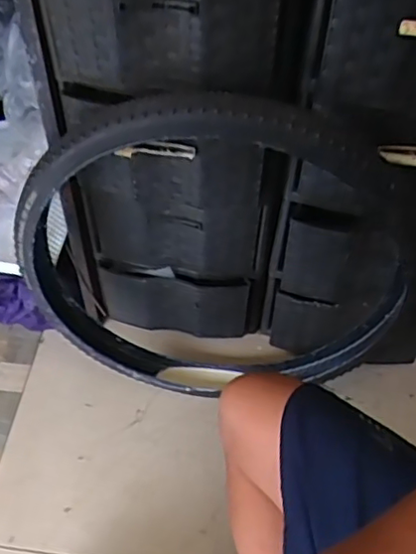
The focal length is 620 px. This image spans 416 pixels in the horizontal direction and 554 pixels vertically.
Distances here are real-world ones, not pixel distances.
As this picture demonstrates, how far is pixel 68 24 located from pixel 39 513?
815 millimetres

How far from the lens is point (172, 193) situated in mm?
992

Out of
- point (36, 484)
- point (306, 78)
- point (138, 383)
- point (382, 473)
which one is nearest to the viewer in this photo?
point (382, 473)

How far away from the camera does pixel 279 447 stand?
720mm

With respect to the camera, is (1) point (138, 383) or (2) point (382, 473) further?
(1) point (138, 383)

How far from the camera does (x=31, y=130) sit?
45.42 inches

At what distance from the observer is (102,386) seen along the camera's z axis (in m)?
1.251

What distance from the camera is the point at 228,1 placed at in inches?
29.03

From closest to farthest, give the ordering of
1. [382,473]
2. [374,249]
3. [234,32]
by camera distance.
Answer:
[382,473] < [234,32] < [374,249]

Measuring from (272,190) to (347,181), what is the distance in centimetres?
19.4

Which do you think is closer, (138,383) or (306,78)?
(306,78)

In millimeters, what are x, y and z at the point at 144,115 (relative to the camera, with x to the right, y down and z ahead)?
(-83, -209, 806)

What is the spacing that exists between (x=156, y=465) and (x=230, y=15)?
2.611ft

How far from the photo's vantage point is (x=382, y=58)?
78.0cm

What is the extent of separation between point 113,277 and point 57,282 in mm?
119

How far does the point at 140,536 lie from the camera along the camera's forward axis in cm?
107.0

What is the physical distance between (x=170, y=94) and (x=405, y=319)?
0.576 meters

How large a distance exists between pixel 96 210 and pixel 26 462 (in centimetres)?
49.5

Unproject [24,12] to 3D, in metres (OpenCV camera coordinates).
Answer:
(-0.245, -0.352, 0.825)

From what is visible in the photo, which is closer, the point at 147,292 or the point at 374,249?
the point at 374,249

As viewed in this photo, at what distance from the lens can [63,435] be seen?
3.906 feet

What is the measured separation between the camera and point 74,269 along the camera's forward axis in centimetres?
123.1

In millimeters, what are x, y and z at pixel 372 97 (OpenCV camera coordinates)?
(207, -225, 790)
